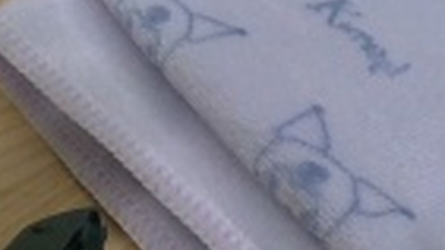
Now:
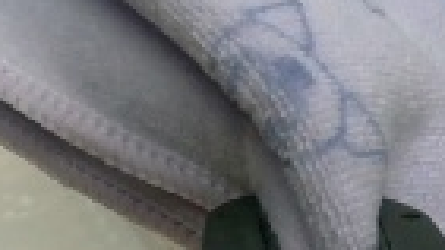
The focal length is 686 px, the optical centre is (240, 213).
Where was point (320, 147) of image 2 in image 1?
moved
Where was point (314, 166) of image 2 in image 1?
moved
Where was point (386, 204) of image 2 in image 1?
moved
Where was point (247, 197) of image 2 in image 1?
moved
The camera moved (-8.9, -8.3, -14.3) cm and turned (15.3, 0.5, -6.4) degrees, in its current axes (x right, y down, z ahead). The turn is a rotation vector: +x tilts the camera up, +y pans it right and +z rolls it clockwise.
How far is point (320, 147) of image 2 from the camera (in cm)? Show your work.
In image 1: it moved, so can't triangulate
Estimated depth ≈ 9.2 cm
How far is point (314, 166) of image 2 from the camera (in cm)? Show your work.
In image 1: it moved, so can't triangulate
Estimated depth ≈ 9.1 cm
